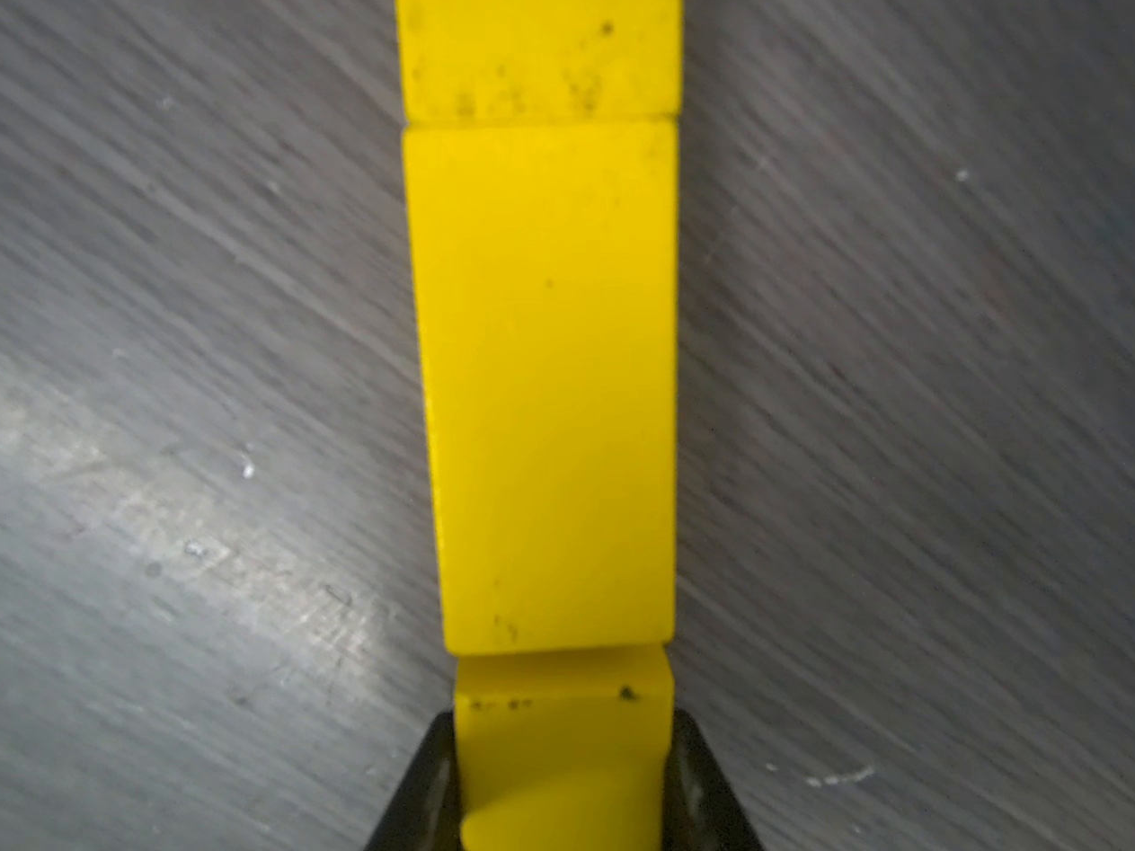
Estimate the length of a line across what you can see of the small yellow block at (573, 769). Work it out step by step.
True size ~ 2.7 cm
Opposite edges: (459, 777), (664, 763)
Apparent size = sqrt((664 - 459)**2 + (777 - 763)**2) = 205 px
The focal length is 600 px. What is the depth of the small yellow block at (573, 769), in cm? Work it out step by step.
Depth = focal length * true size / apparent size = 600 * 2.7 / 205 = 7.9 cm
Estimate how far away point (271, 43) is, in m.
0.08
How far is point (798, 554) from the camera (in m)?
0.09
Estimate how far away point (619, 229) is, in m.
0.07
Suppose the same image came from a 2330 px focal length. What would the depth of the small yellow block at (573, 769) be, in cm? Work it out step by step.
Depth = focal length * true size / apparent size = 2330 * 2.7 / 205 = 30.7 cm
